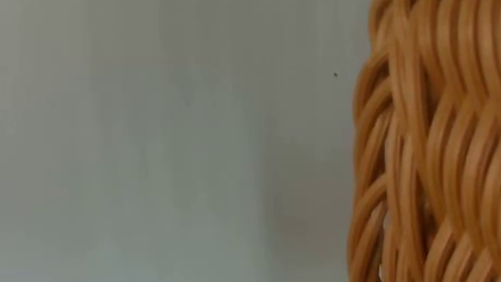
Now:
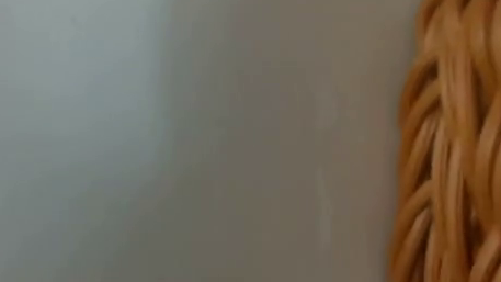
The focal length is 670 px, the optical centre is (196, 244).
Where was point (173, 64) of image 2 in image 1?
out of view
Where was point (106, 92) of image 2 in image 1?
out of view
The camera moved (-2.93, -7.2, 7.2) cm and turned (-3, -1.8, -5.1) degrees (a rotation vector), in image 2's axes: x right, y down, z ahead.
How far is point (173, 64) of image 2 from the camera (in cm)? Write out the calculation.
Match in image 1: out of view, so can't triangulate
Depth by eye ≈ 11.1 cm
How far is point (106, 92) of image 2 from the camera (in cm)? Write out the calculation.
Match in image 1: out of view, so can't triangulate
Depth by eye ≈ 10.7 cm
